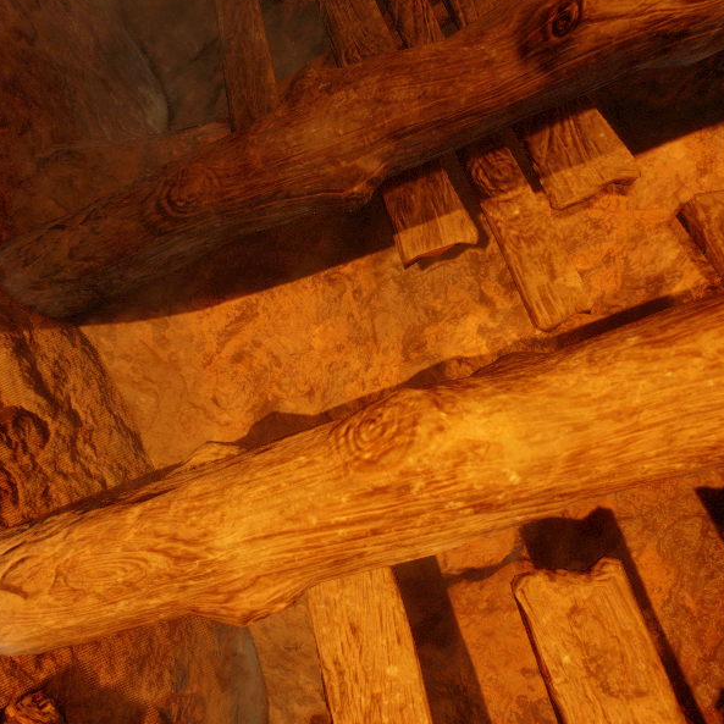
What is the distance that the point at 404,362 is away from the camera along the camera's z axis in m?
1.70

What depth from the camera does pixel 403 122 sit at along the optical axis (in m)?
1.20

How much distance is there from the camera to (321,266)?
1736mm

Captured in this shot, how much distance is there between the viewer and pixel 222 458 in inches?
40.2

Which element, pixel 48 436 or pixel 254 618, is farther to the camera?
pixel 48 436

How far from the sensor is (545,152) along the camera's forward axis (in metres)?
1.28

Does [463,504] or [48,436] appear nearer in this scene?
[463,504]

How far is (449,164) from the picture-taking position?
1.76 m

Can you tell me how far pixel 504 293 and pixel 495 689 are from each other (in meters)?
1.54

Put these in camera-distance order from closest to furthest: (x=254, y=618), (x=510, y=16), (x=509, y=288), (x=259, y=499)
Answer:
(x=259, y=499) < (x=254, y=618) < (x=510, y=16) < (x=509, y=288)

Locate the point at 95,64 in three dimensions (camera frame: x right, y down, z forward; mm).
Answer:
(-1609, -1797, 2415)

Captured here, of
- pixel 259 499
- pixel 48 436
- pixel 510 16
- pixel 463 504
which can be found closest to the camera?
pixel 463 504

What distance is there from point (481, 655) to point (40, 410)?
6.10 ft

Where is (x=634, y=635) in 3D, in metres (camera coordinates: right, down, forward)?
(0.60, 0.61, 0.85)

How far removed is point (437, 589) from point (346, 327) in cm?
113

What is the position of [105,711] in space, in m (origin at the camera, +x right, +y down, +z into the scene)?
(-0.74, 1.01, 1.11)

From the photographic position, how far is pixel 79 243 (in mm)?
1344

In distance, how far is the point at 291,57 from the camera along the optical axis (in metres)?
2.79

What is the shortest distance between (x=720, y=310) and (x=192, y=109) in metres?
3.35

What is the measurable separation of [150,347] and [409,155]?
1302 millimetres

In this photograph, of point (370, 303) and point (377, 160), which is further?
point (370, 303)

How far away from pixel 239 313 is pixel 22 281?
747mm

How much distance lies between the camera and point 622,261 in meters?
1.51
